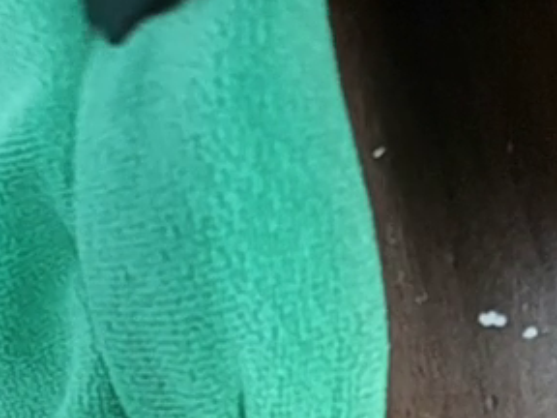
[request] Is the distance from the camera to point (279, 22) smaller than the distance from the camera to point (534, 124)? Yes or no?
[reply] Yes
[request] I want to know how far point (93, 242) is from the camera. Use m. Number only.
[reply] 0.087
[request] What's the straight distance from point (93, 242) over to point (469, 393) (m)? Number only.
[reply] 0.067
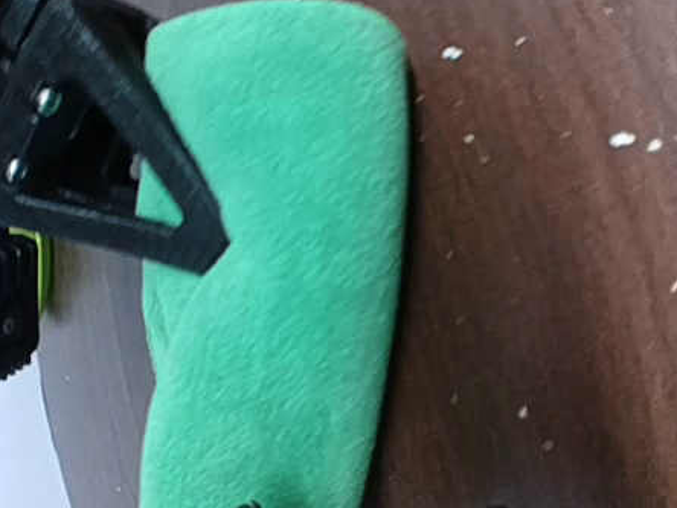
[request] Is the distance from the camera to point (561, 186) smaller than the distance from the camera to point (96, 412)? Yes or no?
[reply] Yes
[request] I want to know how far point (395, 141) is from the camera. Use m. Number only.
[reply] 0.115
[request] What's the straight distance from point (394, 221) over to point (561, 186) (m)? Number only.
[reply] 0.039
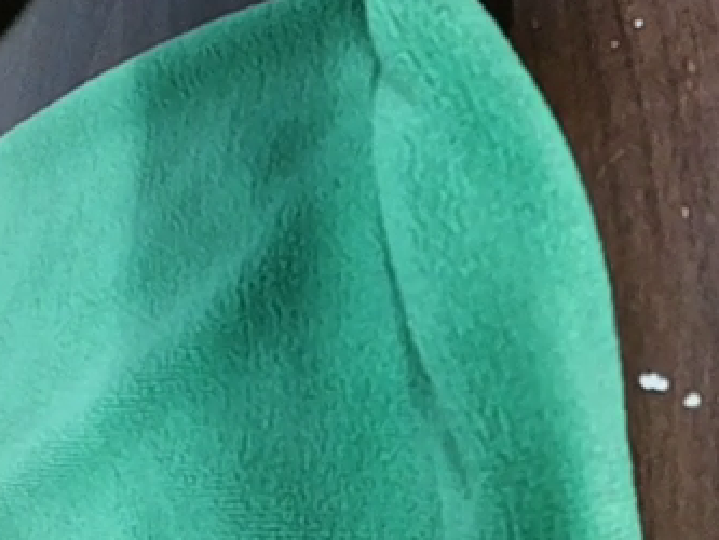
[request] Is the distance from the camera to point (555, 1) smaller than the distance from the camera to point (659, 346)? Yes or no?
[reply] No
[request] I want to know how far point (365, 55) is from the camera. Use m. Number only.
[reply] 0.142
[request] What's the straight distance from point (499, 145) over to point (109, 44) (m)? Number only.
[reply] 0.169
